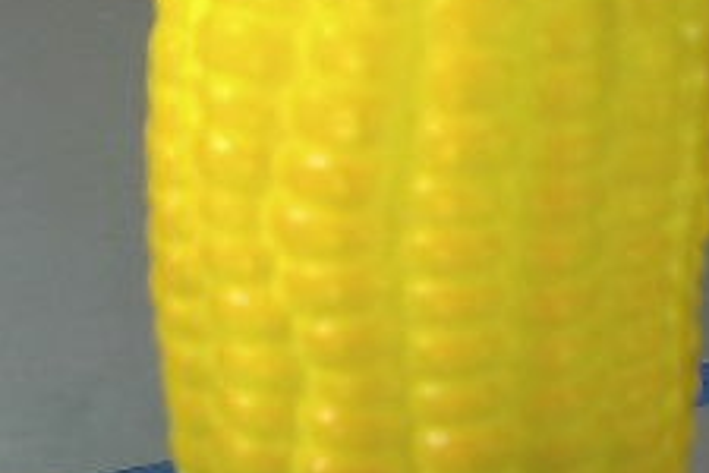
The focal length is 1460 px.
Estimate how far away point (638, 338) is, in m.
0.12
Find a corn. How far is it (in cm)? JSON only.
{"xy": [436, 67], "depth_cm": 10.9}
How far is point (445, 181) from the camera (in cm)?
11.0
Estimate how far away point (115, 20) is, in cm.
33.7
